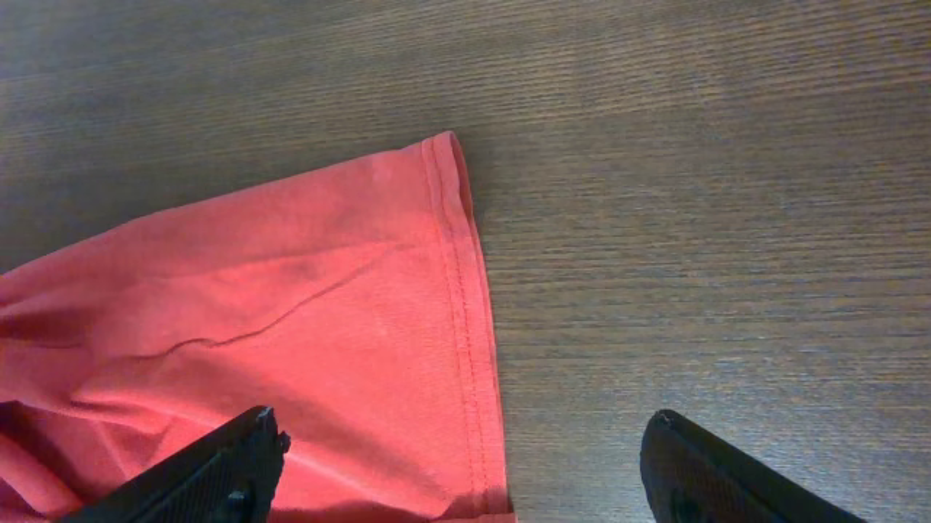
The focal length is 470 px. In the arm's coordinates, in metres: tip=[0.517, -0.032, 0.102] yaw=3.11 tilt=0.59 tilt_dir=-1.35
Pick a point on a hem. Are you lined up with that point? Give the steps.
Hem: pixel (460, 305)
Going straight down, the gripper lands at: (503, 377)
Offset right in the picture ≈ -0.018 m
Offset up in the picture ≈ 0.030 m
Picture right, in the arm's axes = (cos(yaw), sin(yaw)) = (cos(3.11), sin(3.11)) = (-1.000, 0.032)
Picture up, in the arm's axes = (-sin(yaw), cos(yaw)) = (-0.032, -1.000)
Move = offset right · picture right + offset up · picture up = -0.018 · (-1.000, 0.032) + 0.030 · (-0.032, -1.000) = (0.017, -0.031) m
Target = tip + move = (0.517, -0.032) + (0.017, -0.031) = (0.534, -0.063) m
Length of the move = √(0.017² + (-0.031)²) = 0.035 m
Lined up (within 0.02 m)? 0.035 ≥ 0.02, so no
